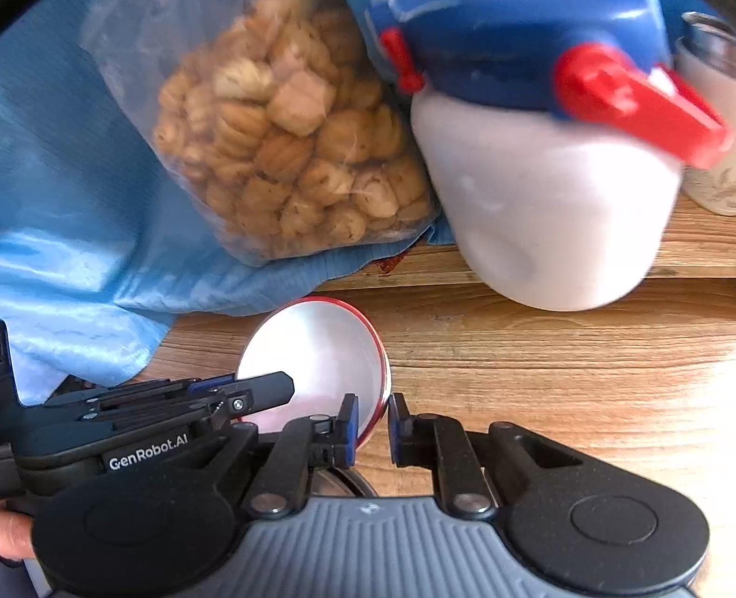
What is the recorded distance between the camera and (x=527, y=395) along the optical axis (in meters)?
0.19

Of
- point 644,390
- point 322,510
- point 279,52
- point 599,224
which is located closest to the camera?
point 322,510

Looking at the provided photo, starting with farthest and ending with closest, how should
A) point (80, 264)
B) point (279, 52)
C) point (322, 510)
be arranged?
point (80, 264) > point (279, 52) > point (322, 510)

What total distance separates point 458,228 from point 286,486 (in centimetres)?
12.3

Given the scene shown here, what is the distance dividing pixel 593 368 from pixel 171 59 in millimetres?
313

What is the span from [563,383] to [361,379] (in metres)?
0.13

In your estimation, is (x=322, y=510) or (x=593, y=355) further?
(x=593, y=355)

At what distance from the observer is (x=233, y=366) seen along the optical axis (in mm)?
314

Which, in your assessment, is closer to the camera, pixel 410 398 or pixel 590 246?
pixel 590 246

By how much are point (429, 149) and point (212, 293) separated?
0.22 metres

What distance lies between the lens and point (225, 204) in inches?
7.32

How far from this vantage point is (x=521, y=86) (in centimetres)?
7.0

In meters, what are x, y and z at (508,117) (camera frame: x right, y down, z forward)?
(0.039, -0.051, 0.082)

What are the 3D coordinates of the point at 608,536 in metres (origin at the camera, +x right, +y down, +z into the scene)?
(0.041, 0.039, 0.037)

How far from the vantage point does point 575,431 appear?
16.6 cm

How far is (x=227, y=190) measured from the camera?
0.18 m

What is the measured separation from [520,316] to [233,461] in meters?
0.21

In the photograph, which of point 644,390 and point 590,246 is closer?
point 590,246

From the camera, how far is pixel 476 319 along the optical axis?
0.24 metres

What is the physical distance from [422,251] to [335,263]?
0.183 feet

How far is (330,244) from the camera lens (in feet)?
0.65

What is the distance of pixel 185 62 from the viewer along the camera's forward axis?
13.8cm

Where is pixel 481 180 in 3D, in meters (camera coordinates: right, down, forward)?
(0.036, -0.038, 0.102)
